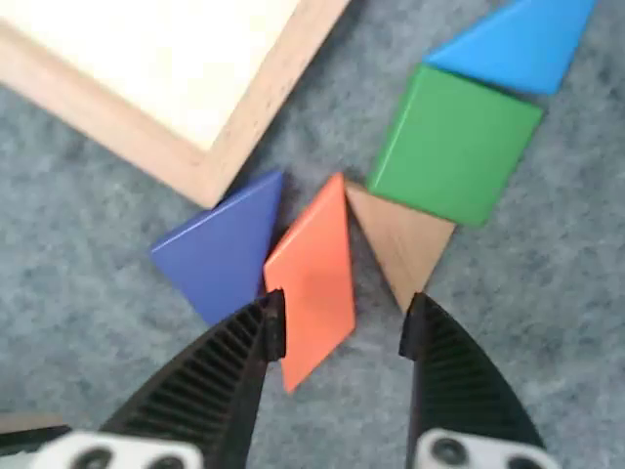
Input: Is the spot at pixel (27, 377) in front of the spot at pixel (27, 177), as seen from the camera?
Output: no
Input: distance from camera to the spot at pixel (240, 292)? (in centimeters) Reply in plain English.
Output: The depth is 13.8 centimeters.
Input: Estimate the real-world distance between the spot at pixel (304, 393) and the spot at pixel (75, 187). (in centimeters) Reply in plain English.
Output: They're about 10.3 centimeters apart.
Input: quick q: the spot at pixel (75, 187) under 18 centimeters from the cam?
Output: yes
